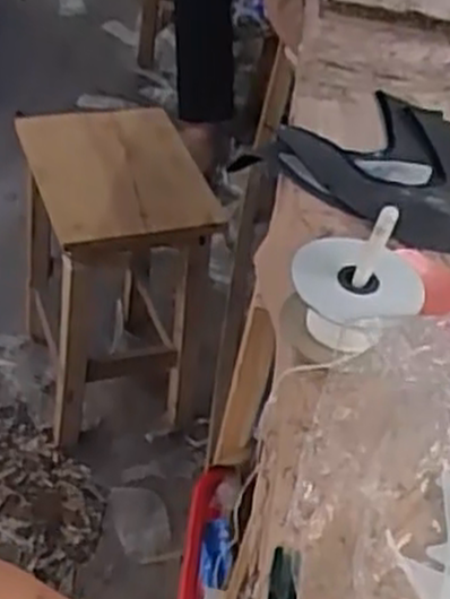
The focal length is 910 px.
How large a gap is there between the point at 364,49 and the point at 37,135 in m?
0.571

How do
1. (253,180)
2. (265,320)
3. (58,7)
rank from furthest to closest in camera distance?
(58,7) → (253,180) → (265,320)

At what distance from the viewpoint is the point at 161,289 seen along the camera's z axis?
68.86 inches

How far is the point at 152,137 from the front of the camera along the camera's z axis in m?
1.363

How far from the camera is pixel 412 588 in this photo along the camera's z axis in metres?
0.498

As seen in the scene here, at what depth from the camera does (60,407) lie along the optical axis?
4.679 feet

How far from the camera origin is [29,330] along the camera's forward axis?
1624mm

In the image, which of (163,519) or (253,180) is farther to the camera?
(253,180)

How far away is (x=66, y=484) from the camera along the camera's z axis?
4.618 feet

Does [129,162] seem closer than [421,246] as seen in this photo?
No

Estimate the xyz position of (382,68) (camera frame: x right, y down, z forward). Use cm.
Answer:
(15.9, -23.3, 96.3)

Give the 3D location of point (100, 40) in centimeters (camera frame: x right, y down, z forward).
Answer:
(-34.2, -70.1, 253.4)

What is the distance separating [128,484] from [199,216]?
1.480ft

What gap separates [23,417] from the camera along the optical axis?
149.1 centimetres

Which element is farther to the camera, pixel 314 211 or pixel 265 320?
pixel 265 320

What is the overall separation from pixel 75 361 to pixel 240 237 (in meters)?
0.691

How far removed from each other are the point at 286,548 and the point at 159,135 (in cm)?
94.1

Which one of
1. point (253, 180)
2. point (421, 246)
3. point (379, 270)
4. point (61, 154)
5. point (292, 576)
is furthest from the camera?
point (253, 180)

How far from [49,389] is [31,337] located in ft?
0.384

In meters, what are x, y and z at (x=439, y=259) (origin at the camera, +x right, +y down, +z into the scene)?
(0.173, -0.031, 0.757)

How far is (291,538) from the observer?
21.10 inches

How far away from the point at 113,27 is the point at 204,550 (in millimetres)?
1842

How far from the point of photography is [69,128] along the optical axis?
53.55 inches
